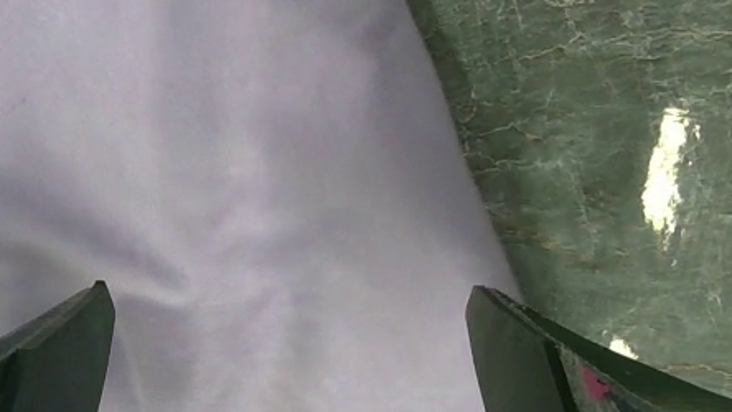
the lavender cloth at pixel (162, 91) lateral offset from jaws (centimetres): 4.3 left
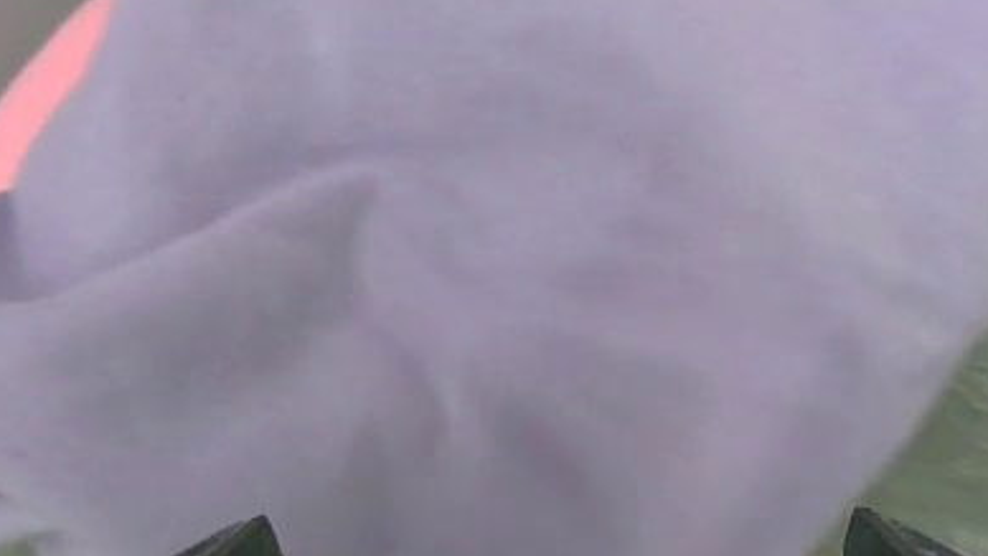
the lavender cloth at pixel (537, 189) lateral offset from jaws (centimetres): 0.5 left
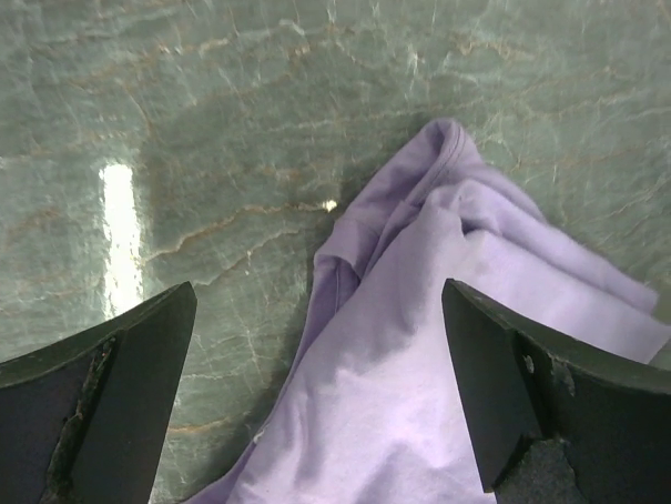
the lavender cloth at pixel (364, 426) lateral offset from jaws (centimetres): 2.2 right
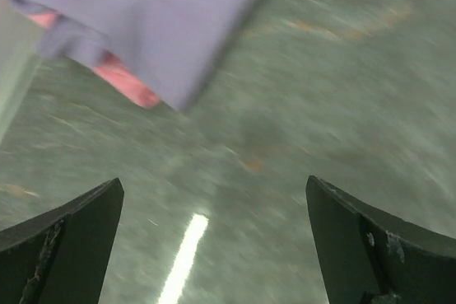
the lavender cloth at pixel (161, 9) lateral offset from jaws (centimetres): 4.9 left
